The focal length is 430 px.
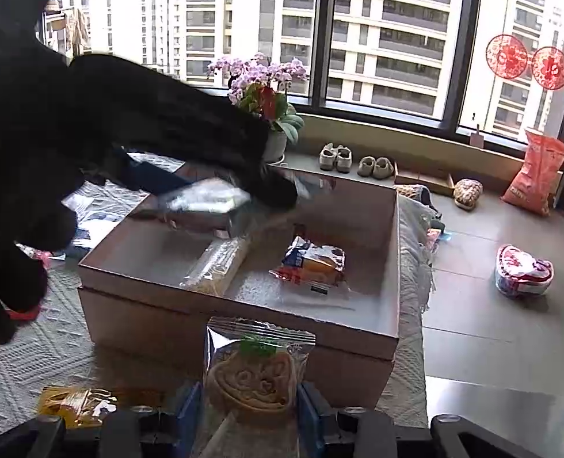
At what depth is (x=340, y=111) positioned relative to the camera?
6.802 feet

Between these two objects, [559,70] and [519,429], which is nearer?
[519,429]

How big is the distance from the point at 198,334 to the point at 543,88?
7.460 feet

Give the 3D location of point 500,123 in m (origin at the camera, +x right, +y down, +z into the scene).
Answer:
(1.136, -0.575, 1.990)

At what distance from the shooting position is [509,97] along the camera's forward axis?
1.916 m

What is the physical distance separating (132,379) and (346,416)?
204mm

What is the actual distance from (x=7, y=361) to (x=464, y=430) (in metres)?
0.294

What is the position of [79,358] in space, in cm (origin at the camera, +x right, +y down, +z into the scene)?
(-13.9, 8.7, 26.2)

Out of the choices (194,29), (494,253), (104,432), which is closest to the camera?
(104,432)

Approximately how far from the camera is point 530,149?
6.000 feet

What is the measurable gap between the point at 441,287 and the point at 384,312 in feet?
3.609

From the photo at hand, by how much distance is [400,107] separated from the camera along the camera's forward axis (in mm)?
2102

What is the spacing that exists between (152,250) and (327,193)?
0.162 meters

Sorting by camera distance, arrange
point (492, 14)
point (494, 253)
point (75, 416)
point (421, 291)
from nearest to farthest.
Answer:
point (75, 416)
point (421, 291)
point (494, 253)
point (492, 14)

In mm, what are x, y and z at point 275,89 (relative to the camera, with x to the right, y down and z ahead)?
(-19, -617, 1829)

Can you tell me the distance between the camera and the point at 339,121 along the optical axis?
203.6 centimetres

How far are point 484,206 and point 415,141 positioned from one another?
45.2cm

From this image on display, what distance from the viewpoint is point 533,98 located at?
1885 mm

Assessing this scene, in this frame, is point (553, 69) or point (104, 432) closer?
point (104, 432)

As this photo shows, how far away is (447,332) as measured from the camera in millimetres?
1122

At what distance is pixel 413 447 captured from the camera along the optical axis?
3.12 inches

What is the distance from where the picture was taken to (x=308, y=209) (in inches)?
15.50

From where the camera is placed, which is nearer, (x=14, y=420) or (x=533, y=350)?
(x=14, y=420)
